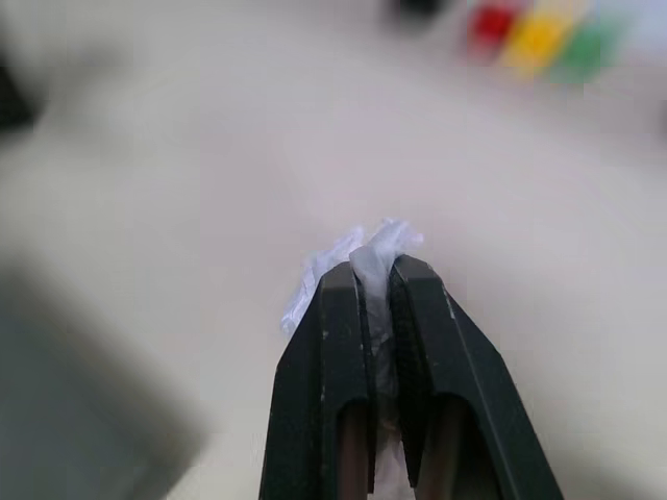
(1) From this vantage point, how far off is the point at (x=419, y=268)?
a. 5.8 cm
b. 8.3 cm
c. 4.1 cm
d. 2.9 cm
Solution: b
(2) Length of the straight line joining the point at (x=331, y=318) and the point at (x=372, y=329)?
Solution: 1.5 cm.
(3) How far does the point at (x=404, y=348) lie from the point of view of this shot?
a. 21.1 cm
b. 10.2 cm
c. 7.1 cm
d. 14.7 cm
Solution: c
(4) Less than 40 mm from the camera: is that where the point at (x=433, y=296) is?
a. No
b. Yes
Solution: a
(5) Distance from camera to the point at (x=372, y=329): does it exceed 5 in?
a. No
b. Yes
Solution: a
